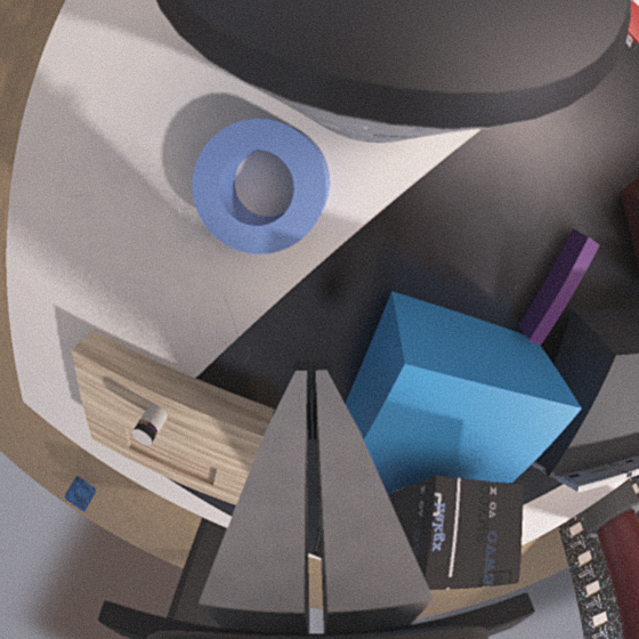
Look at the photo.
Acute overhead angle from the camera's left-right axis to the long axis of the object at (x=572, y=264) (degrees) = 72
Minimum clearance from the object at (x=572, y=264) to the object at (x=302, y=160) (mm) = 120
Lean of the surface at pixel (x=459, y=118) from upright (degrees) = 45
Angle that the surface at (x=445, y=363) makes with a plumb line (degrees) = 0
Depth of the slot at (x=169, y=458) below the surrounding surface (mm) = 4
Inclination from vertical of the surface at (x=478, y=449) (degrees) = 90
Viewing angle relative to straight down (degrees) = 31
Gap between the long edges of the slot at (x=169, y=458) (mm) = 30
